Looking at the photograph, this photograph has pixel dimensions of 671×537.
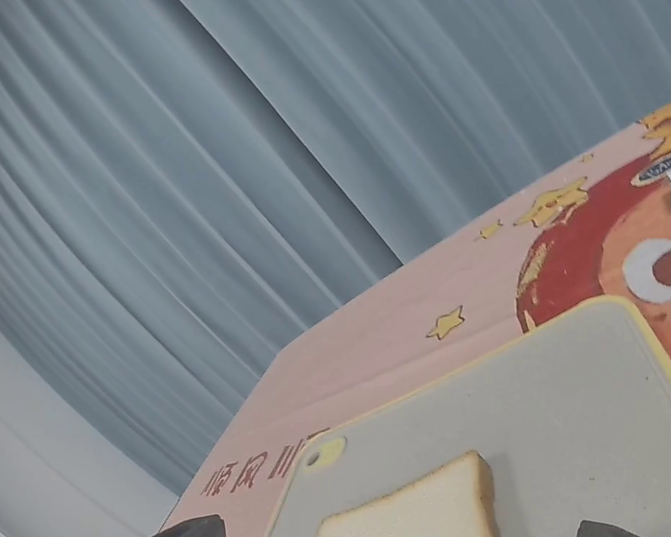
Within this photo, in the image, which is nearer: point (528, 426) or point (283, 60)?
point (528, 426)

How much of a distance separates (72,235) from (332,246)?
4.247 ft

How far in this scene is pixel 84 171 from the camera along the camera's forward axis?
4.557 feet

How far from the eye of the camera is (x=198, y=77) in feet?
3.372

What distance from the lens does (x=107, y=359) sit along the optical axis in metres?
2.016

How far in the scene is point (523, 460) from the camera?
125 mm

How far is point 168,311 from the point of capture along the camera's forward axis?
1.592 metres

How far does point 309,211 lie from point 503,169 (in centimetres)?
53.4

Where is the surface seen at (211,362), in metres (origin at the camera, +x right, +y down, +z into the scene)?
(-0.564, 0.406, 1.648)

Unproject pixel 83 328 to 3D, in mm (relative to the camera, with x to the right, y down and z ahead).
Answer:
(-1429, 281, 1950)

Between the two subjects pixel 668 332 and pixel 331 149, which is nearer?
pixel 668 332

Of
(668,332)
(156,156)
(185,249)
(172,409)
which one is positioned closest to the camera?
(668,332)

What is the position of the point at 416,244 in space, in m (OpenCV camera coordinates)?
(0.217, -0.068, 1.016)

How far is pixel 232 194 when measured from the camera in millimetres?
1171

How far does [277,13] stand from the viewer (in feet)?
2.982

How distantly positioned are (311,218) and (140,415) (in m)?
1.932

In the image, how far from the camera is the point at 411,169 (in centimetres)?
95.8

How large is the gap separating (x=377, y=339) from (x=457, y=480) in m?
0.240

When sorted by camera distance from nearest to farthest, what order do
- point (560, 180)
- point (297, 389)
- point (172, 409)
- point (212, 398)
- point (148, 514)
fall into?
point (560, 180)
point (297, 389)
point (212, 398)
point (172, 409)
point (148, 514)

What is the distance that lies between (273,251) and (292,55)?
58.4cm

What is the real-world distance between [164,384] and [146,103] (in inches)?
54.55

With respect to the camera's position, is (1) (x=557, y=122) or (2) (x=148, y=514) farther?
(2) (x=148, y=514)

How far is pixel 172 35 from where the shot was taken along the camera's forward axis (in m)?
0.993
